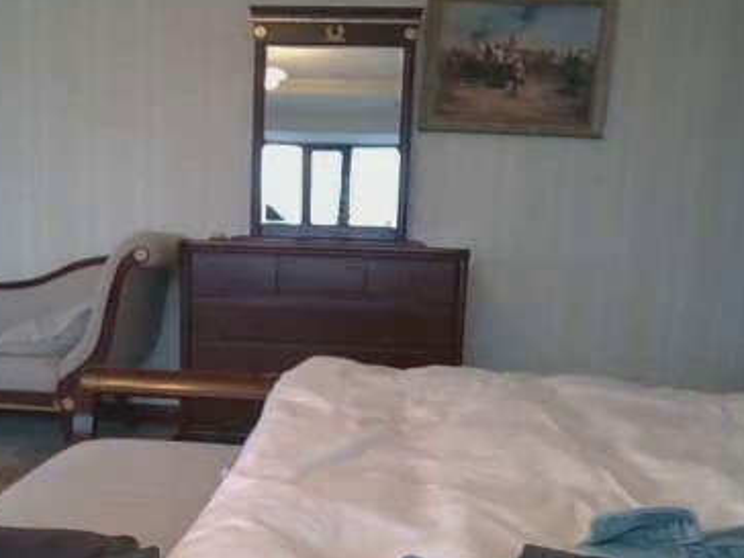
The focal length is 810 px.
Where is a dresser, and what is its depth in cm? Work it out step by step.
Position in the image: (266, 305)
Endpoints: (181, 303), (463, 311)
Size in pixels = √((463 − 181)² + (311 − 303)²) = 282 px
Real size ≈ 113.6 cm
Distance = focal length × real size ÷ size in pixels = 810 × 113.6 ÷ 282 = 326.3 cm
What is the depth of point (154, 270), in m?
3.233
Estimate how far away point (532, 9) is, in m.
3.458
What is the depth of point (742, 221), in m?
3.549
